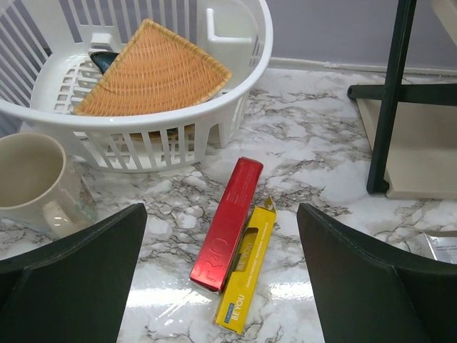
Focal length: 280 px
* **the red carton at x=211, y=268 axial distance ahead of gripper (mm):** 50
* **range to the yellow Curaprox carton at x=237, y=296 from gripper tips (mm):** 226
* **the red carton at x=211, y=268 left/right of gripper:** left
